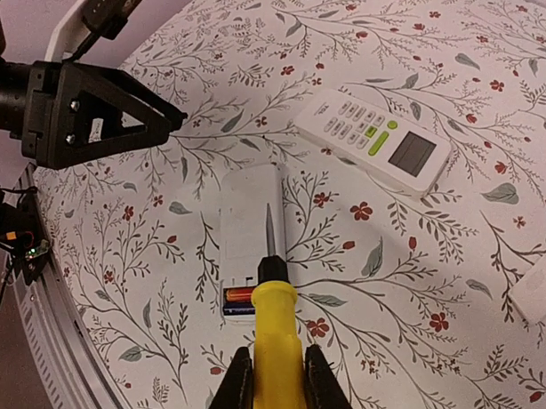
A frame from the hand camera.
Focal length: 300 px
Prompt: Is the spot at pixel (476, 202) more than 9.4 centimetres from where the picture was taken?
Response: yes

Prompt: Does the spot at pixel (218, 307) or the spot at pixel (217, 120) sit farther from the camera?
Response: the spot at pixel (217, 120)

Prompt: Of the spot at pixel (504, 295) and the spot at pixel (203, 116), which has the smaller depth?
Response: the spot at pixel (504, 295)

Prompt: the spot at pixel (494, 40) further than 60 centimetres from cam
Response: no

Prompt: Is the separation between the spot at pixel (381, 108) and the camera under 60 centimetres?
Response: yes

